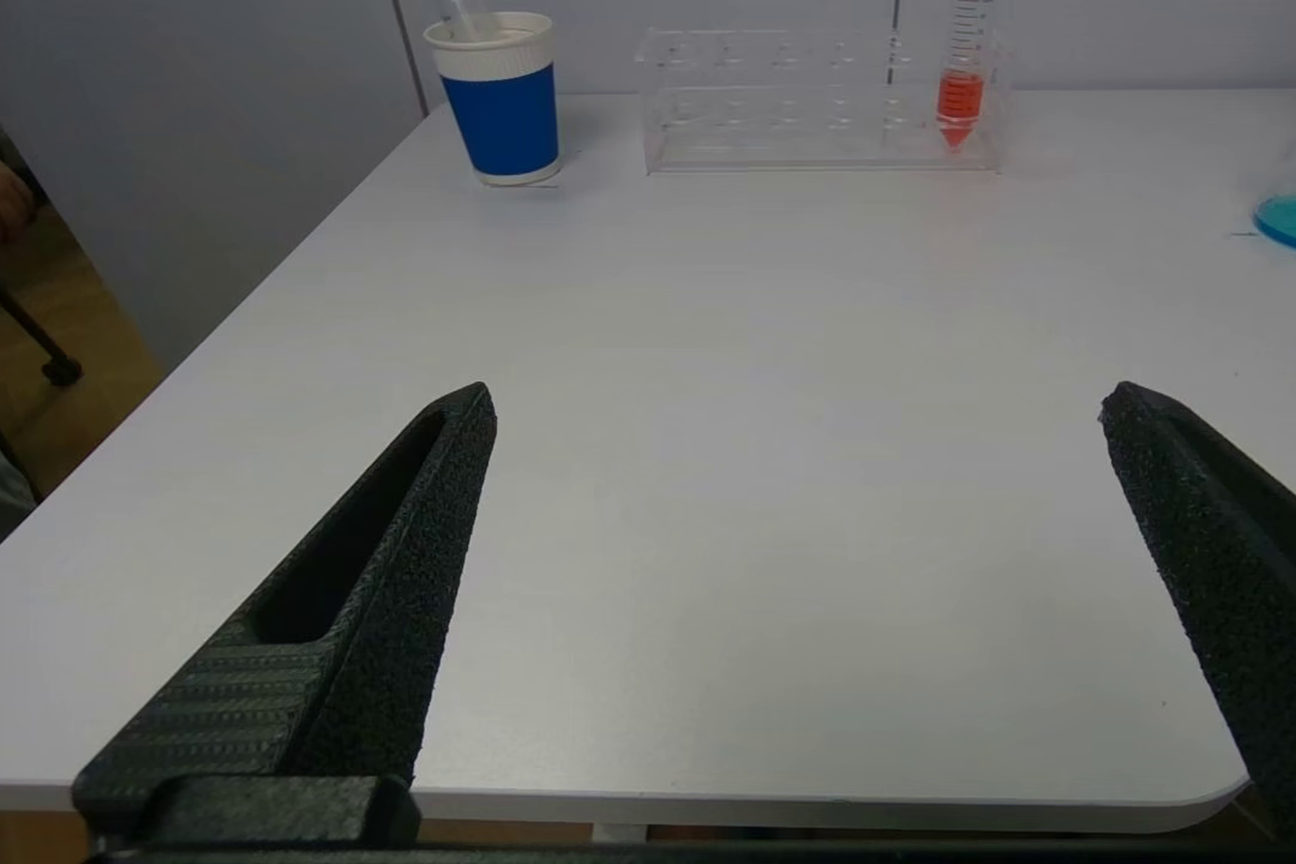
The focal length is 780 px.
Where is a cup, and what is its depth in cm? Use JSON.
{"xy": [493, 70], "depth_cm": 47.0}
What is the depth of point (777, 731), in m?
0.222
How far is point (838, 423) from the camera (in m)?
0.324
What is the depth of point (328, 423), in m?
0.335
